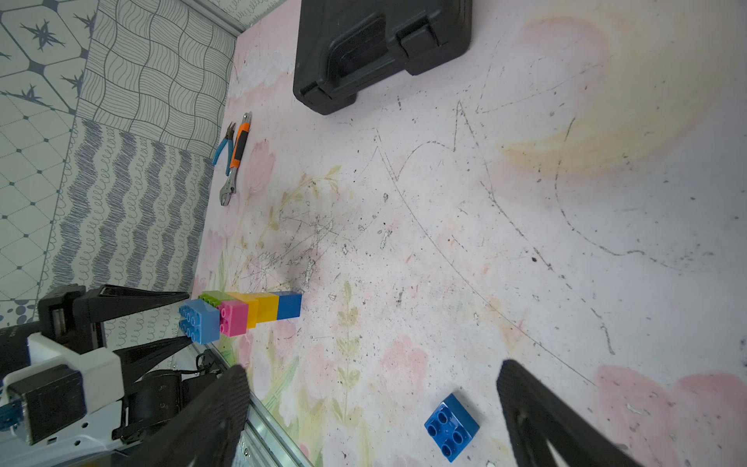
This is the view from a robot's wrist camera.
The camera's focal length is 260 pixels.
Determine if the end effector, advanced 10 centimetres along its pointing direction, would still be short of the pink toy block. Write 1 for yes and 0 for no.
1
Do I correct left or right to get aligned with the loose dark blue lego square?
Right
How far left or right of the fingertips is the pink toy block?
Left: 15.0 centimetres
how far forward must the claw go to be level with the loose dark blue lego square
Around 6.6 centimetres
